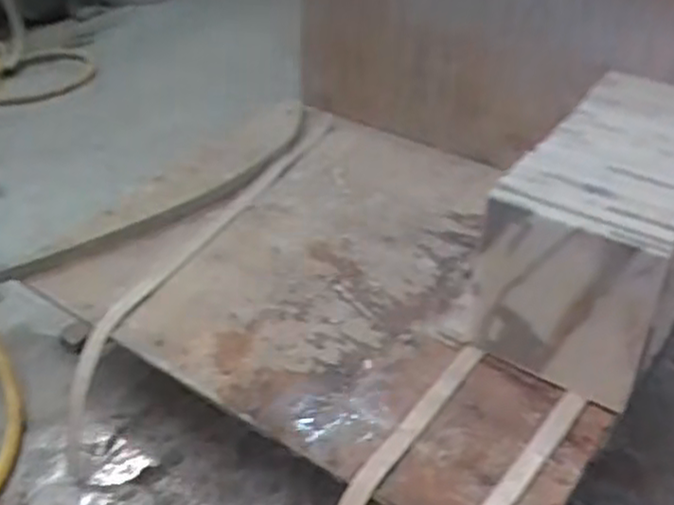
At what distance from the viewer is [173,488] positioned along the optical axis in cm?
148.5

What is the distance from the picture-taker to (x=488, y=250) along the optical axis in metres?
1.338

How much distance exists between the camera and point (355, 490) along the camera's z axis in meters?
1.214

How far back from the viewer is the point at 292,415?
1280 mm

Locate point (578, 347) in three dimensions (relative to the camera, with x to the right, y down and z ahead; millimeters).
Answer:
(420, 165, 1299)

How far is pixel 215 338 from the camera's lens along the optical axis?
1453mm

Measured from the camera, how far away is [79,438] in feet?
5.123

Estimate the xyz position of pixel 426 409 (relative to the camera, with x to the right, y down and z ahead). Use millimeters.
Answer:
(157, 275, 1321)

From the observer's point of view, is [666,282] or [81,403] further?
[81,403]

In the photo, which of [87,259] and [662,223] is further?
[87,259]

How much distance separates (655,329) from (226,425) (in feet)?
2.780

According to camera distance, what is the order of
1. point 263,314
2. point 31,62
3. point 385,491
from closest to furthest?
point 385,491, point 263,314, point 31,62

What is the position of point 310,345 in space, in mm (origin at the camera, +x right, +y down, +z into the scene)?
(-49, 175, 1425)

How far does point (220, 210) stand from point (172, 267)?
0.662ft

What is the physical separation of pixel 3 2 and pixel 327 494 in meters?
1.772

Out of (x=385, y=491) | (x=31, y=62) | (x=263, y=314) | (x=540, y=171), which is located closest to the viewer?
(x=385, y=491)

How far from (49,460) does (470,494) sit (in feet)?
2.844

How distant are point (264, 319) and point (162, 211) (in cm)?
37.8

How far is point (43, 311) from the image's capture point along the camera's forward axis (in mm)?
1641

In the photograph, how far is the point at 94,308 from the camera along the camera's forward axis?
1518mm

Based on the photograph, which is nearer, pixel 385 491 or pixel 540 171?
pixel 385 491

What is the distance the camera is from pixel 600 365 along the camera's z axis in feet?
4.152

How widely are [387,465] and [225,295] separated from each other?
491 millimetres
